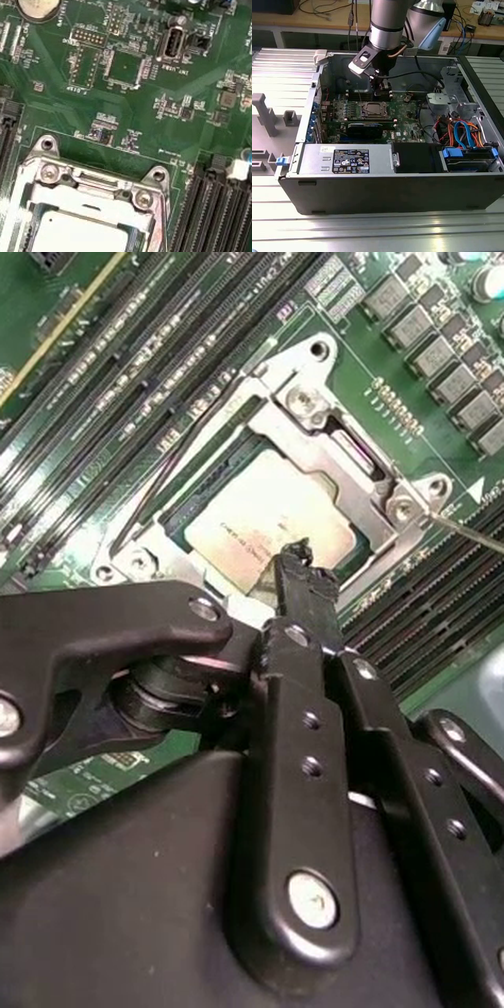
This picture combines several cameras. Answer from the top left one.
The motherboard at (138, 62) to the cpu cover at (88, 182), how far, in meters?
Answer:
Just about 0.062 m.
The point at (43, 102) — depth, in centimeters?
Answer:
It's 20.0 cm away.
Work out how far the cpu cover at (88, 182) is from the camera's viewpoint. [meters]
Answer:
I'd say 0.200 m.
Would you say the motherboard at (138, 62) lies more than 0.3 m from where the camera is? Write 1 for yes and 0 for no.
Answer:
0
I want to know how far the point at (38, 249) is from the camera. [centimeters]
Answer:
Somewhere near 19.7 cm.
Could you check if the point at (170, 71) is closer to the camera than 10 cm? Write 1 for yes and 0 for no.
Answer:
0
